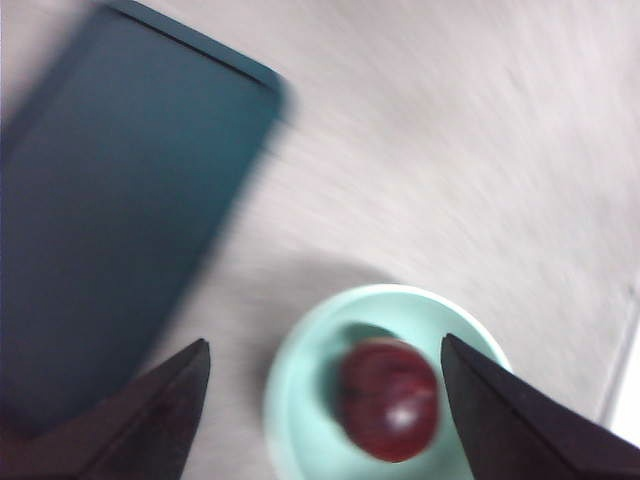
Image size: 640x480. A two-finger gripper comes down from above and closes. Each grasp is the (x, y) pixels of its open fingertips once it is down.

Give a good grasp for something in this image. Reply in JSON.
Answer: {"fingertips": [[353, 470], [413, 326]]}

